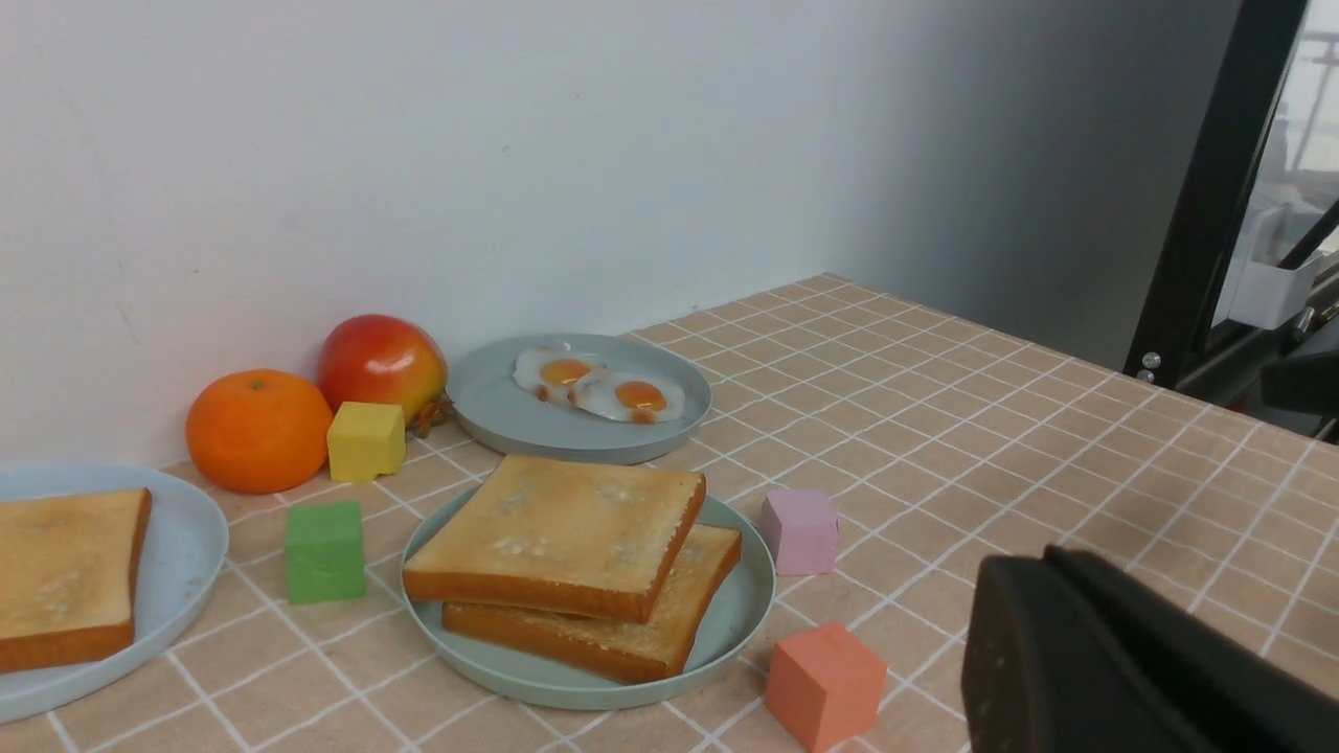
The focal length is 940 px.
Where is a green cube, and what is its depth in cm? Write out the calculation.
Location: (322, 537)
Opposite edges: (321, 504), (326, 600)
Apparent size = √((326 − 321)² + (600 − 504)²) = 96 px
Real size ≈ 4.8 cm
Depth = focal length × real size / apparent size = 940 × 4.8 / 96 = 47.0 cm
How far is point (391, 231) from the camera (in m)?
0.608
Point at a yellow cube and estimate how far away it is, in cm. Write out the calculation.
Location: (364, 440)
Opposite edges: (327, 442), (405, 442)
Apparent size = 405 − 327 = 78 px
Real size ≈ 4.4 cm
Depth = focal length × real size / apparent size = 940 × 4.4 / 78 = 53.0 cm
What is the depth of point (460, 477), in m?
0.586
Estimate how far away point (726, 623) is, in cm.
46.9
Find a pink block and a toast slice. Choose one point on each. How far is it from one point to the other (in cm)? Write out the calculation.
Pink block: pixel (797, 521), depth ≈ 51.1 cm
Toast slice: pixel (560, 542), depth ≈ 45.3 cm
Gap in the image plane ≈ 12.1 cm
Depth gap = 51.1 − 45.3 = 5.8 cm
Distance = √(gap in the image plane² + depth gap²) = √(12.1² + 5.8²) = 13.4 cm
